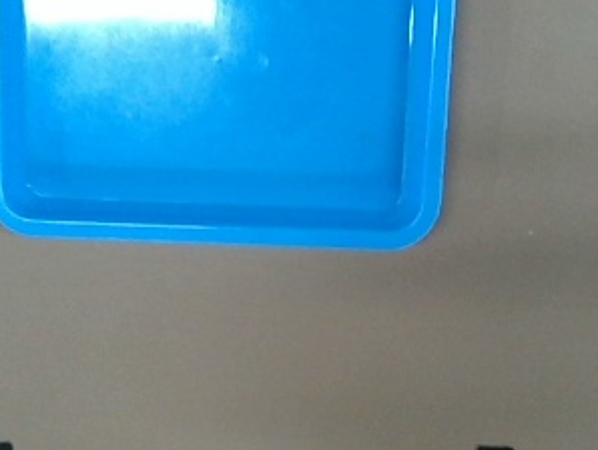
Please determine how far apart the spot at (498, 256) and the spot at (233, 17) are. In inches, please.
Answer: approx. 11 in
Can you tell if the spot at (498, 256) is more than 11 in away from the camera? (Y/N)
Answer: Y
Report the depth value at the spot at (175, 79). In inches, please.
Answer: approx. 23 in
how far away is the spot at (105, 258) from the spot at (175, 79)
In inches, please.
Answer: approx. 6 in
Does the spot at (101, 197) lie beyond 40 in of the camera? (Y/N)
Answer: N
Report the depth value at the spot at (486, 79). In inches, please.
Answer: approx. 23 in
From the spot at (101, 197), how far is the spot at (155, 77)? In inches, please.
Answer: approx. 4 in
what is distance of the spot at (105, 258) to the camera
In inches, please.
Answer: approx. 24 in
